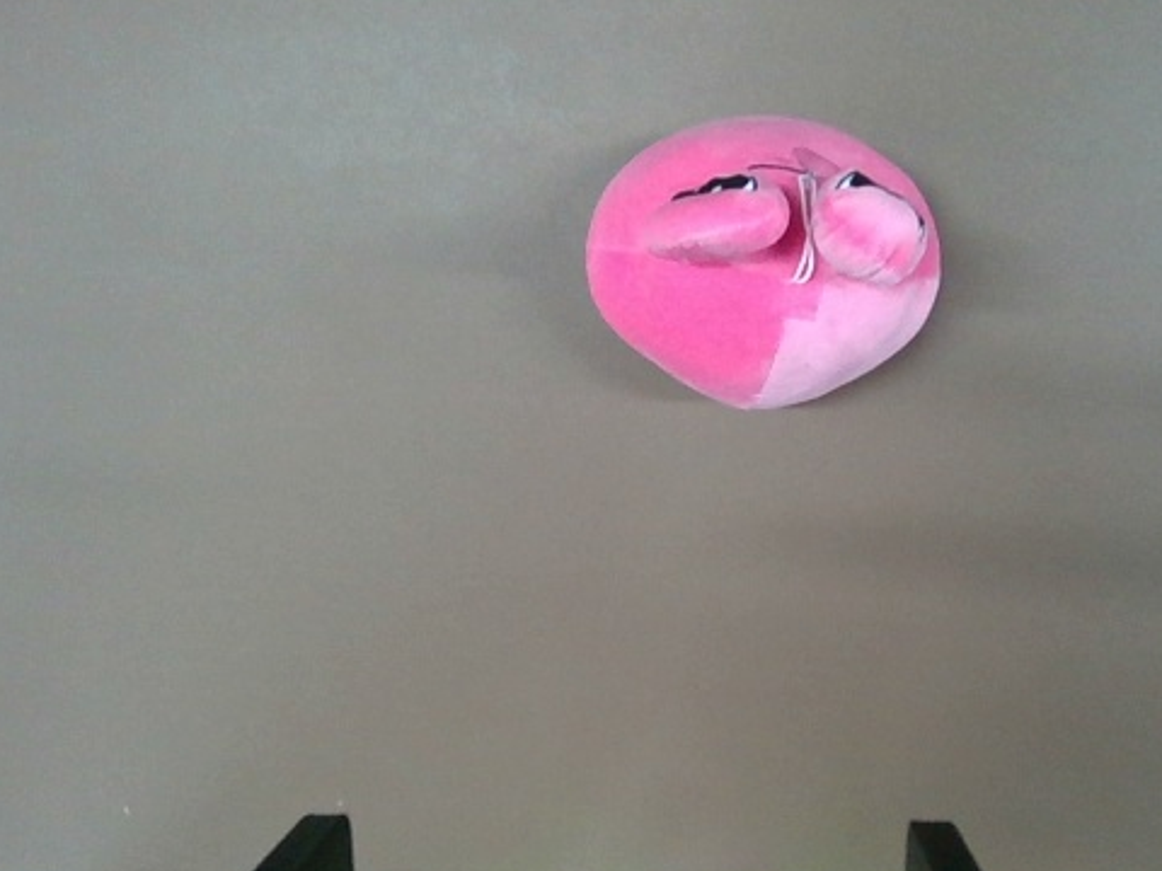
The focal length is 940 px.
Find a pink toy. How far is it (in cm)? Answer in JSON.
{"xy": [768, 264], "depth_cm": 41.6}
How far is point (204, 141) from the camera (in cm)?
55.7
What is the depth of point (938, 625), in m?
0.614
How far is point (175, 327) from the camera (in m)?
0.595
